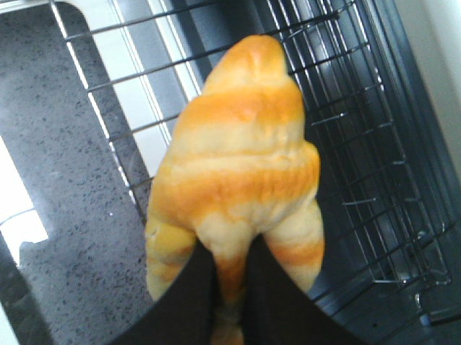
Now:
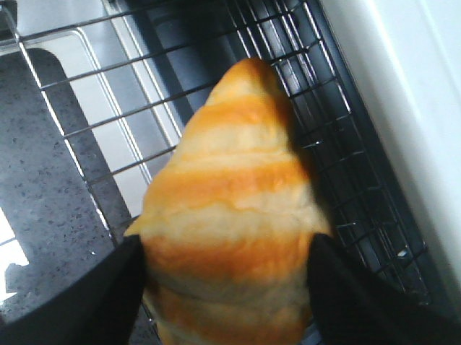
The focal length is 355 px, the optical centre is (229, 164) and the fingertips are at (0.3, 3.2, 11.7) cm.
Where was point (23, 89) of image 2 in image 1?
[47, 46]
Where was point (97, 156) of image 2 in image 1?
[118, 118]
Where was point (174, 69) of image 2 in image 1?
[197, 27]
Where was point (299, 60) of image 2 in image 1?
[327, 27]
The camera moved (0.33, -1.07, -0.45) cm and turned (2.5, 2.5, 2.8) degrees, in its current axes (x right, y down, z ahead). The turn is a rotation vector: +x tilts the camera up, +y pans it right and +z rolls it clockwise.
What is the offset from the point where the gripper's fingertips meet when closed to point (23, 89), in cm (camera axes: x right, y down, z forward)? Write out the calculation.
Match in image 1: (47, 46)
Lens distortion: small
With the camera's turn undone = (47, 46) rotated by (-2.5, -2.5, -2.8) degrees = (24, 70)
Disparity in y = 70 - 89 = -19 px
Pixels from centre = 70 - 164 = -94 px
Depth = (focal length × move down - pixels from centre × move ahead) / disparity = (355 × (-1.07) - (-94) × (-0.45)) / (-19) = (-379.85 - 42.3) / (-19) = -422.15 / (-19) = 22.2 cm
Right of the camera ≈ -12.7 cm
Down from the camera ≈ -4.6 cm
Offset = (right, down, depth) - fingertips = (-12.7, -4.6, 22.2) - (0.3, 3.2, 11.7) = (-13.0, -7.8, 10.5) cm
If I closed now, would that point be between the fingertips? no
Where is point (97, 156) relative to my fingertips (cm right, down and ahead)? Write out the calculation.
Match in image 1: (118, 118)
Lens distortion: small
With the camera's turn undone = (118, 118) rotated by (-2.5, -2.5, -2.8) degrees = (100, 139)
Disparity in y = 139 - 156 = -17 px
Pixels from centre = 139 - 164 = -25 px
Depth = (focal length × move down - pixels from centre × move ahead) / disparity = (355 × (-1.07) - (-25) × (-0.45)) / (-17) = (-379.85 - 11.25) / (-17) = -391.1 / (-17) = 23.0 cm
Right of the camera = (x - centre x) × depth / focal length = (97 - 229) × 23.0 / 355 = -8.6 cm
Down from the camera = (y - centre y) × depth / focal length = (156 - 164) × 23.0 / 355 = -0.5 cm
Offset = (right, down, depth) - fingertips = (-8.6, -0.5, 23.0) - (0.3, 3.2, 11.7) = (-8.9, -3.7, 11.3) cm
If I closed now, would that point be between the fingertips? no
